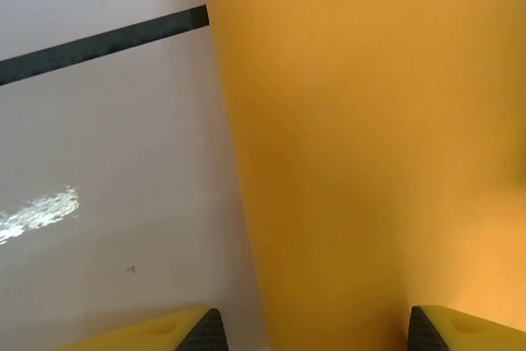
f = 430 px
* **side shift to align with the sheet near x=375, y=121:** Right: 1.4 centimetres
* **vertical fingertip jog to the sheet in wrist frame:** Up: 3.8 centimetres
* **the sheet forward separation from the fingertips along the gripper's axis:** 2.3 centimetres
